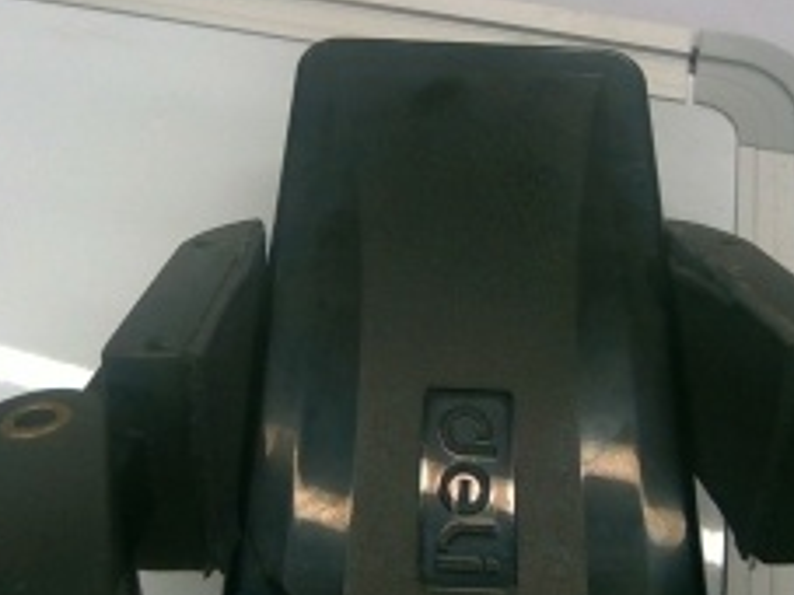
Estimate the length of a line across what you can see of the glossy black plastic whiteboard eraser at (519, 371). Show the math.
True size ≈ 4.5 cm
Edge pixels: (267, 371), (673, 371)
Size in pixels = 673 − 267 = 406 px
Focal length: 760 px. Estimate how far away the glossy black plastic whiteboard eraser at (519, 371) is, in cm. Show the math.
Distance = focal length × true size ÷ size in pixels = 760 × 4.5 ÷ 406 = 8.4 cm
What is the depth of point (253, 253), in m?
0.09
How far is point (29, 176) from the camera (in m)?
0.14
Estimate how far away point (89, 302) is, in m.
0.12
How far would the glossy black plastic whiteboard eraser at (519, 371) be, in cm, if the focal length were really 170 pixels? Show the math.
Distance = focal length × true size ÷ size in pixels = 170 × 4.5 ÷ 406 = 1.9 cm
